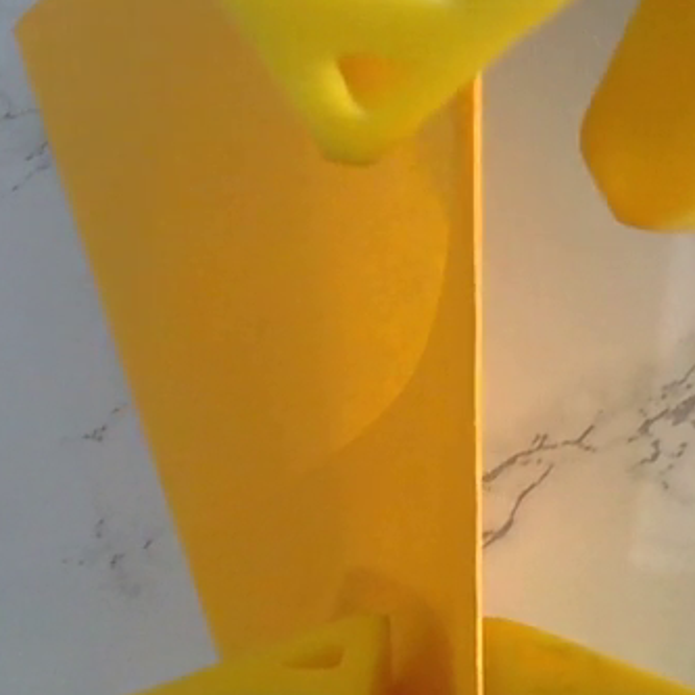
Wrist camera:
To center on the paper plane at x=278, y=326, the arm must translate left.
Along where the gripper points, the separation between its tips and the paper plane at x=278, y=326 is 0.039 metres.
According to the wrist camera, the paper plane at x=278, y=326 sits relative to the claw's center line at 0.025 metres up.
